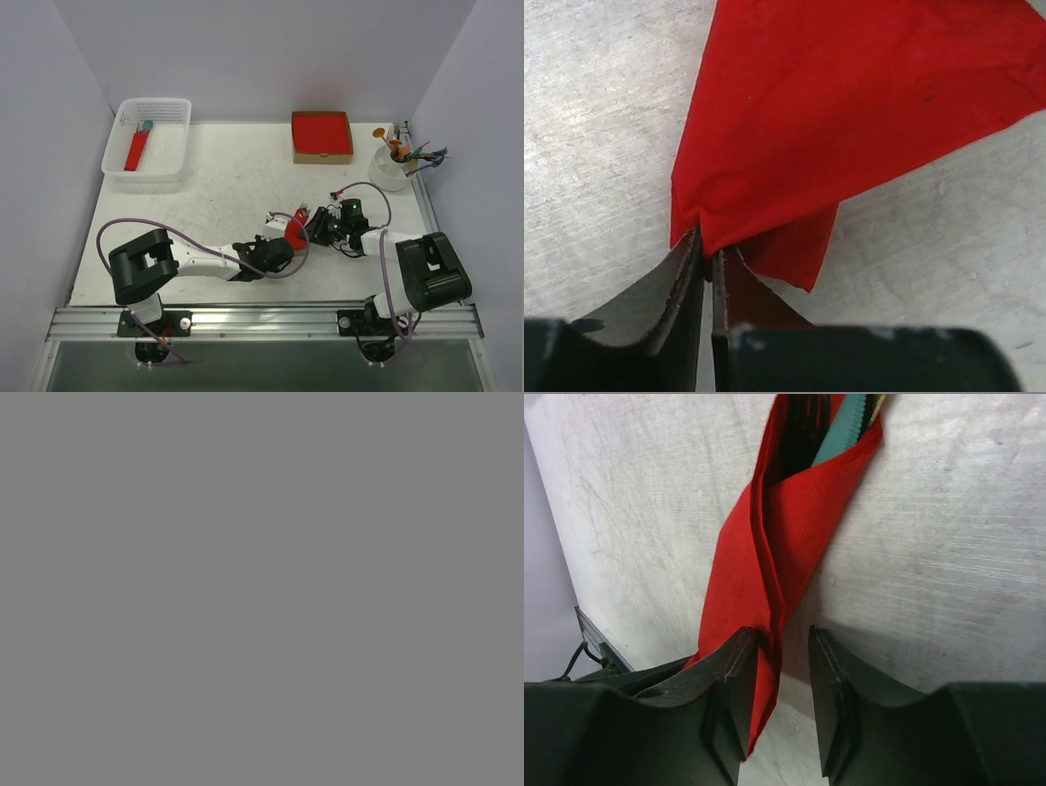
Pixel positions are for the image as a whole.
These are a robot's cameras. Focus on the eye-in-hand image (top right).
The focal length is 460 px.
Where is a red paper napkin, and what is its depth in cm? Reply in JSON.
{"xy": [846, 99], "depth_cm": 14.8}
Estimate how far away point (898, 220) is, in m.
0.161
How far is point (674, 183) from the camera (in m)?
0.153
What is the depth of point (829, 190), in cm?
14.9
